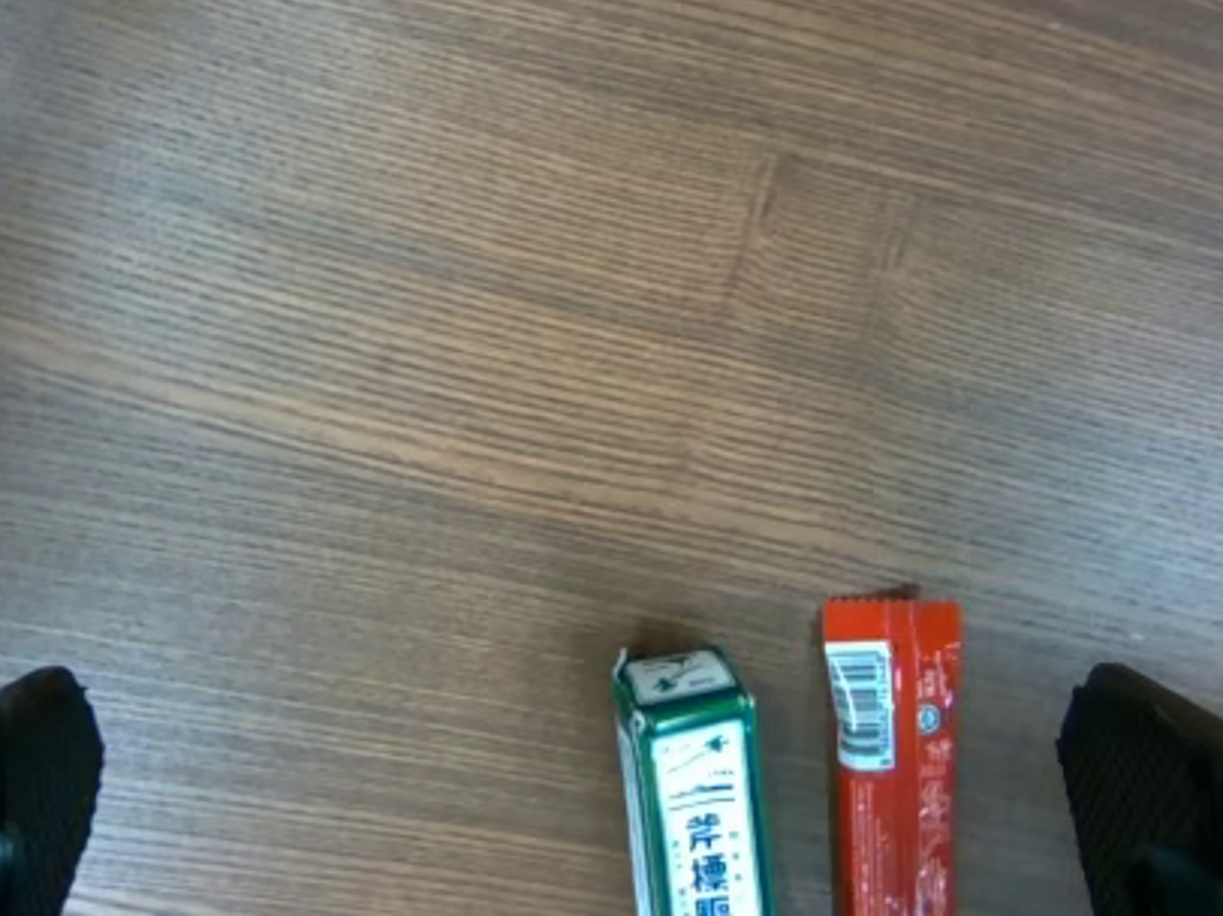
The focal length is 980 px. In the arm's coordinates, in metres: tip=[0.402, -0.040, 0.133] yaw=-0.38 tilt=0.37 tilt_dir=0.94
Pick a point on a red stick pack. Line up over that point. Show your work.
Red stick pack: pixel (890, 634)
Going straight down, the gripper lands at: (523, 456)
Error right in the picture ≈ 0.093 m
Error up in the picture ≈ -0.045 m
Picture right, in the arm's axes = (cos(yaw), sin(yaw)) = (cos(-0.38), sin(-0.38)) = (0.929, -0.371)
Picture up, in the arm's axes = (-sin(yaw), cos(yaw)) = (0.371, 0.929)
Move = error right × picture right + error up × picture up = 0.093 × (0.929, -0.371) + (-0.045) × (0.371, 0.929) = (0.070, -0.076) m
Target = tip + move = (0.402, -0.040) + (0.070, -0.076) = (0.472, -0.116) m
Distance to move = √(0.070² + (-0.076)²) = 0.103 m
Lined up already (within 0.02 m)? 0.103 ≥ 0.02, so no
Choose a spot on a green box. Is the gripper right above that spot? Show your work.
Green box: pixel (688, 709)
Going straight down, the gripper lands at: (523, 456)
Error right in the picture ≈ 0.037 m
Error up in the picture ≈ -0.054 m
Picture right, in the arm's axes = (cos(yaw), sin(yaw)) = (cos(-0.38), sin(-0.38)) = (0.929, -0.371)
Picture up, in the arm's axes = (-sin(yaw), cos(yaw)) = (0.371, 0.929)
Move = error right × picture right + error up × picture up = 0.037 × (0.929, -0.371) + (-0.054) × (0.371, 0.929) = (0.014, -0.064) m
Target = tip + move = (0.402, -0.040) + (0.014, -0.064) = (0.416, -0.104) m
Distance to move = √(0.014² + (-0.064)²) = 0.066 m
Lined up (within 0.02 m)? 0.066 ≥ 0.02, so no
